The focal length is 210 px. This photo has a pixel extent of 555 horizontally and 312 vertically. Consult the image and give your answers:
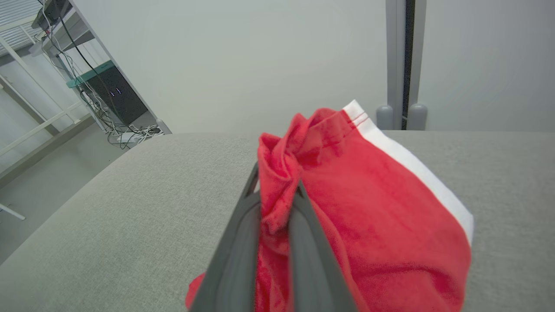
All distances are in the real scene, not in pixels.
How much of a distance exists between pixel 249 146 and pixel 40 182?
2158 mm

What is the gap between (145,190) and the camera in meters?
0.354

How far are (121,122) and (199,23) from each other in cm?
154.3

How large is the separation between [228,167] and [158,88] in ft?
2.521

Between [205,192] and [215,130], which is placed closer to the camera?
[205,192]

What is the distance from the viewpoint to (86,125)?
6.418 ft

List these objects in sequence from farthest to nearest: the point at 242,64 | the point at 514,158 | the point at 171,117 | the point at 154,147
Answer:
the point at 171,117
the point at 242,64
the point at 154,147
the point at 514,158

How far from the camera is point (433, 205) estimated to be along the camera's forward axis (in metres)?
0.151

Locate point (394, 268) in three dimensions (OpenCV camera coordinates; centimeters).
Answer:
(7.1, 6.9, 12.7)

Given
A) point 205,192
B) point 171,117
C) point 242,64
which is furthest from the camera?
point 171,117

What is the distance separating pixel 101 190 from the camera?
1.357ft

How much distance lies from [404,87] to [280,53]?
0.318 metres

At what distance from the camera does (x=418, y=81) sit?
0.471 m

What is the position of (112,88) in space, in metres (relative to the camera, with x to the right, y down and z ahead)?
(-1.252, -0.496, 1.601)

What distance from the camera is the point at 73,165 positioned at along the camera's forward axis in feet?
5.698

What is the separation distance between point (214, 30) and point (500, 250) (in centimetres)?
70.5

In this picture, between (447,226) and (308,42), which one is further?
(308,42)

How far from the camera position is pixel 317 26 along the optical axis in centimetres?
48.1

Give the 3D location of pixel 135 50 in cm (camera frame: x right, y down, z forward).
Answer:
(-53.6, -39.4, 80.1)

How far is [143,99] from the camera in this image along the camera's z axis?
101.1cm

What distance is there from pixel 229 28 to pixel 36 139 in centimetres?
234.4

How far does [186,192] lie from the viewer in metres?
0.311

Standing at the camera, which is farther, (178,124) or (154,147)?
(178,124)
